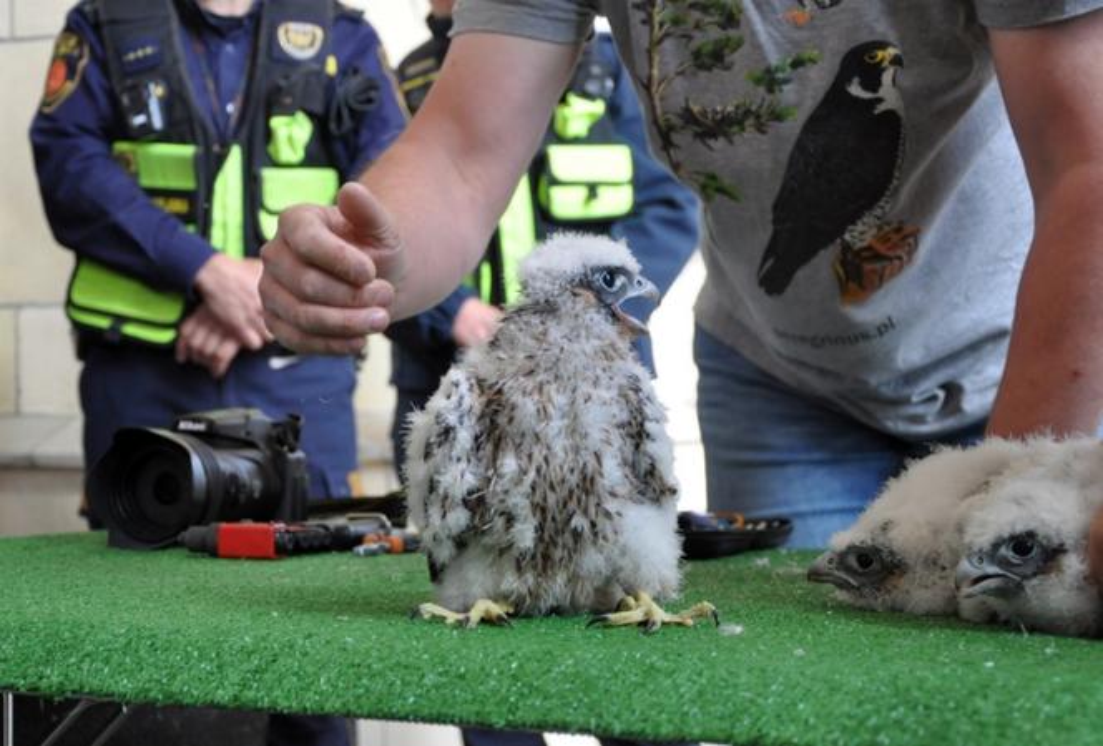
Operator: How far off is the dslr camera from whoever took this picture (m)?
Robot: The dslr camera is at a depth of 1.77 m.
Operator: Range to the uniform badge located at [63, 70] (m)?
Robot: Relative to the camera, the uniform badge located at [63, 70] sits at a depth of 2.48 m.
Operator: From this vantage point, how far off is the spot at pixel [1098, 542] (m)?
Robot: The distance between the lens and the spot at pixel [1098, 542] is 1.24 m.
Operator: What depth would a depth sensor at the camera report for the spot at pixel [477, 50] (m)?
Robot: The spot at pixel [477, 50] has a depth from the camera of 1.64 m.
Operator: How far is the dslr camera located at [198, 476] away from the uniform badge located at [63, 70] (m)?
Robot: The direct distance between the dslr camera located at [198, 476] and the uniform badge located at [63, 70] works out to 0.85 m.
